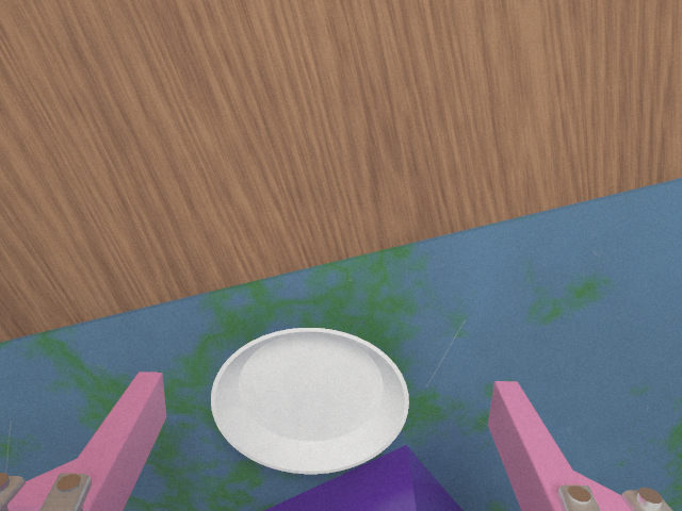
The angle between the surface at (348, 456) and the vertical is 38 deg.
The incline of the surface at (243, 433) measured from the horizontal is 51 deg.
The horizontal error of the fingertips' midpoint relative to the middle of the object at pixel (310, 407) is 2.7 centimeters.
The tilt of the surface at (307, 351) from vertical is 90 deg.
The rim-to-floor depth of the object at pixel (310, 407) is 0.9 centimeters.
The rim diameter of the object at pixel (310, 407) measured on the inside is 6.7 centimeters.
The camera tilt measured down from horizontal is 61 deg.
